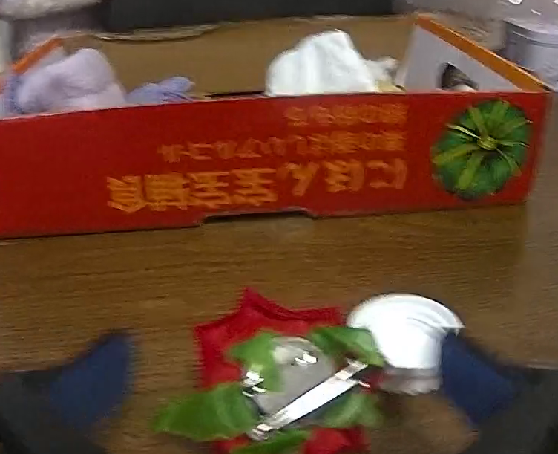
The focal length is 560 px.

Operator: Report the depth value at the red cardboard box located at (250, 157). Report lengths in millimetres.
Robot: 270 millimetres.
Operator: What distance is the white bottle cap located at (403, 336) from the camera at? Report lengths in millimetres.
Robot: 191 millimetres.
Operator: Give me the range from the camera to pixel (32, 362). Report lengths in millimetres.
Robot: 204 millimetres.
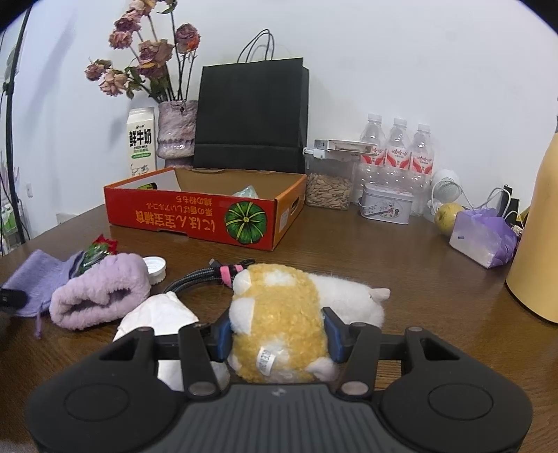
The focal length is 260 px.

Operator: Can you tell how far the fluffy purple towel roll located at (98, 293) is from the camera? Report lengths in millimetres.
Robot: 167 millimetres.
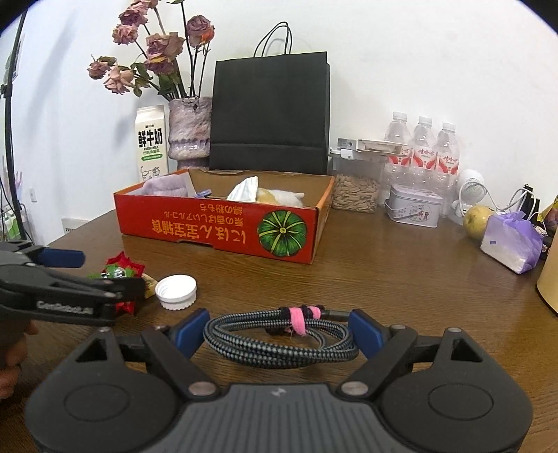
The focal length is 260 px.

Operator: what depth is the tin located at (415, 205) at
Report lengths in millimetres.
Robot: 443 millimetres.
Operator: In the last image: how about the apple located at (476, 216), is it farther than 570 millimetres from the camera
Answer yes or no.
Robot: No.
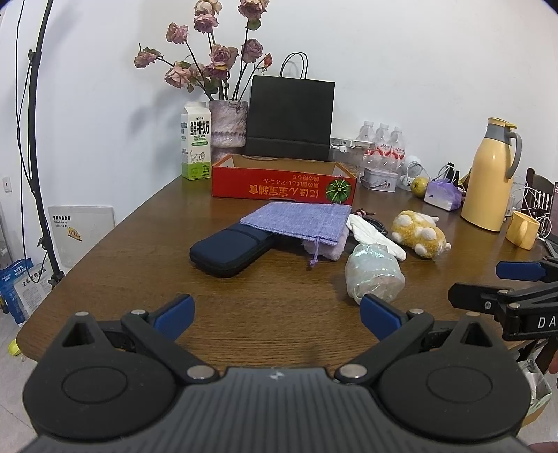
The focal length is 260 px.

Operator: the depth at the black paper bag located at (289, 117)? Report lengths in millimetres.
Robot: 722 millimetres.
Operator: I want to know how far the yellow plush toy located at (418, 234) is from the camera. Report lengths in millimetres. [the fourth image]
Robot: 367 millimetres.
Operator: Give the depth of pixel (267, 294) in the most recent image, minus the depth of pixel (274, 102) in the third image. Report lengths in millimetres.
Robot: -181 millimetres.
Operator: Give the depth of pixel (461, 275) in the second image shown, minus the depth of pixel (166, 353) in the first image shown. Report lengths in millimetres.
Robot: 97 millimetres.
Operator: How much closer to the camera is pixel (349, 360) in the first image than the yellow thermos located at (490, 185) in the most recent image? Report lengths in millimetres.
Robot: 354 millimetres.
